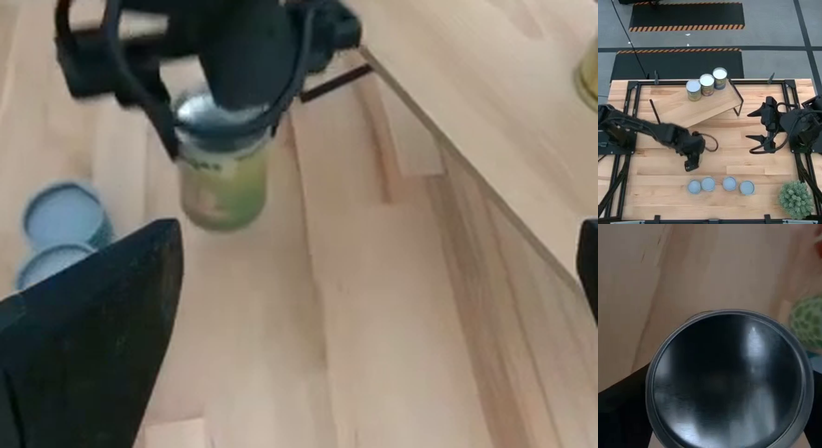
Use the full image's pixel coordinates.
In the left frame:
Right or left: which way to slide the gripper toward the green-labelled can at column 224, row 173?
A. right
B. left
B
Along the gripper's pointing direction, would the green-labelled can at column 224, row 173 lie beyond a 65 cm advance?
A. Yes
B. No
B
